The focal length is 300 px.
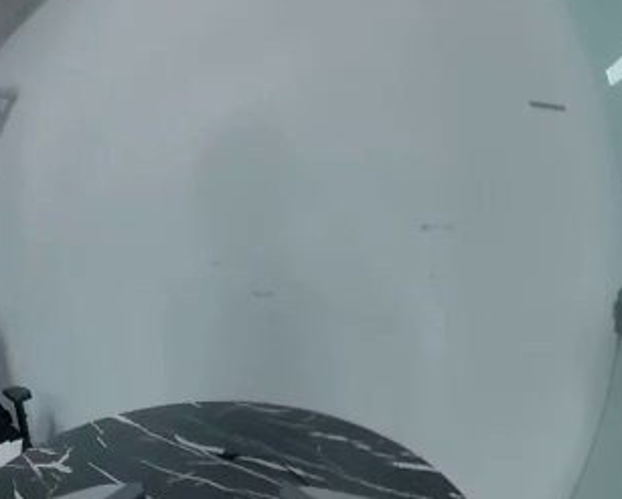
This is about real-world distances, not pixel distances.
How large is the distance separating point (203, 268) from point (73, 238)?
0.572m

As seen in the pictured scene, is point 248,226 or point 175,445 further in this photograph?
point 248,226

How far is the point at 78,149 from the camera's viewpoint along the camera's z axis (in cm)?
91.6

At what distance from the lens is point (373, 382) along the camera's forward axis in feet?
2.180

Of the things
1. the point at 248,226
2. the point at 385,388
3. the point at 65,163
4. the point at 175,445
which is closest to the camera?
the point at 175,445

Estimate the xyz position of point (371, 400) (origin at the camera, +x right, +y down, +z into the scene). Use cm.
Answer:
(15.4, 33.0, 66.0)

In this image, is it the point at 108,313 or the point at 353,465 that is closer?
the point at 353,465

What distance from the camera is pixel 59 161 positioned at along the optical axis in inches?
36.84

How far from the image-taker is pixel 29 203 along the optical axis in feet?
3.200

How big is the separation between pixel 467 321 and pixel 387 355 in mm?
181

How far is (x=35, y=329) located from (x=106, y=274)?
1.871ft

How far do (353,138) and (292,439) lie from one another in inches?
25.84

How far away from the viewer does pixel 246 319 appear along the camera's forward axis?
739 millimetres

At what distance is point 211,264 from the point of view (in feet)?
2.526

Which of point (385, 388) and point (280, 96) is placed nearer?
point (385, 388)

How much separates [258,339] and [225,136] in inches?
20.81

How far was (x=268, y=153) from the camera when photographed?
0.765 meters

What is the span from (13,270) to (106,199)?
0.736m

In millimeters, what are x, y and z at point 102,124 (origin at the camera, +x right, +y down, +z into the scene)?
(-659, -471, 892)

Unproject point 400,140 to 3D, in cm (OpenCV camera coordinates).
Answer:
(19.7, -23.6, 70.7)

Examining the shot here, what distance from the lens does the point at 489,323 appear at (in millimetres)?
635

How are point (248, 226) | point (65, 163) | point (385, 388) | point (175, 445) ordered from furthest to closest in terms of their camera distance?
point (65, 163), point (248, 226), point (385, 388), point (175, 445)

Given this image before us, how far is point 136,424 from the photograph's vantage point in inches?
20.18
